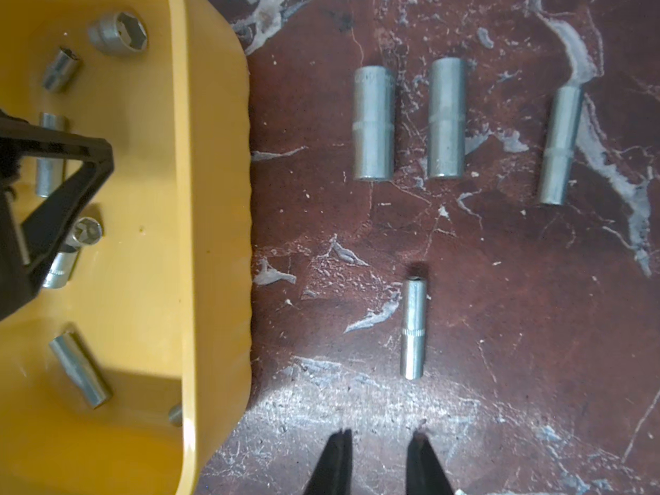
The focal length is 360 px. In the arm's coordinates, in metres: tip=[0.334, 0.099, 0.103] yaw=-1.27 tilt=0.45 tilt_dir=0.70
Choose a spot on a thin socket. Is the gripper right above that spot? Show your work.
Thin socket: pixel (445, 158)
Spot straight below the gripper: (410, 348)
Offset right in the picture ~ 0.016 m
Offset up in the picture ~ 0.085 m
Picture right, in the arm's axes = (cos(yaw), sin(yaw)) = (cos(-1.27), sin(-1.27)) = (0.296, -0.955)
Picture up, in the arm's axes = (-sin(yaw), cos(yaw)) = (0.955, 0.296)
Move = offset right * picture right + offset up * picture up = 0.016 * (0.296, -0.955) + 0.085 * (0.955, 0.296) = (0.086, 0.010) m
Target = tip + move = (0.334, 0.099) + (0.086, 0.010) = (0.420, 0.109) m
Distance to move = sqrt(0.086**2 + 0.010**2) = 0.087 m
Lined up (within 0.02 m)? 0.087 >= 0.02, so no
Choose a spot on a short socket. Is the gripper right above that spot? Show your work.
Short socket: pixel (117, 35)
Spot straight below the gripper: (410, 348)
Offset right in the picture ~ -0.152 m
Offset up in the picture ~ 0.149 m
Picture right, in the arm's axes = (cos(yaw), sin(yaw)) = (cos(-1.27), sin(-1.27)) = (0.296, -0.955)
Picture up, in the arm's axes = (-sin(yaw), cos(yaw)) = (0.955, 0.296)
Move = offset right * picture right + offset up * picture up = -0.152 * (0.296, -0.955) + 0.149 * (0.955, 0.296) = (0.097, 0.189) m
Target = tip + move = (0.334, 0.099) + (0.097, 0.189) = (0.431, 0.288) m
Distance to move = sqrt(0.097**2 + 0.189**2) = 0.212 m
Lined up (within 0.02 m)? 0.212 >= 0.02, so no
